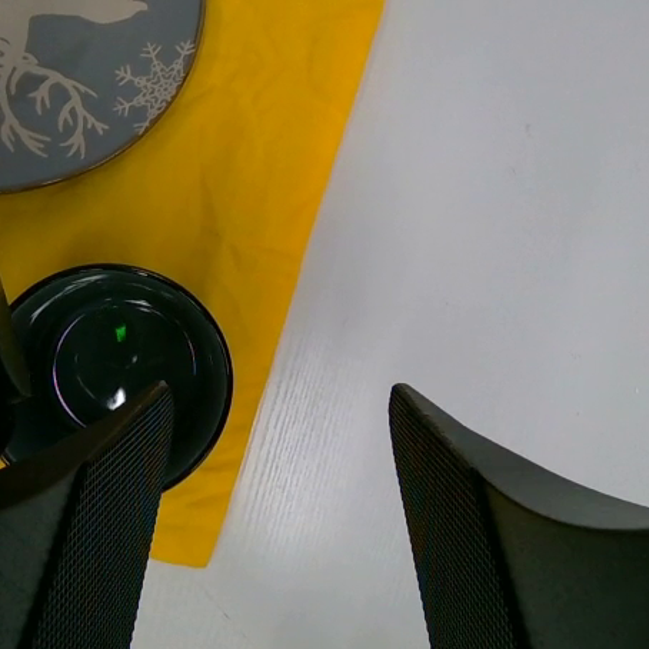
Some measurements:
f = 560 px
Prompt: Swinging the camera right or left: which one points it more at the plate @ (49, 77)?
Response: left

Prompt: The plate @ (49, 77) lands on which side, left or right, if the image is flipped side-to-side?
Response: right

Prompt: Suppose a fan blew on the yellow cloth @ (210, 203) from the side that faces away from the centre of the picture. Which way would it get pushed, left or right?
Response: right

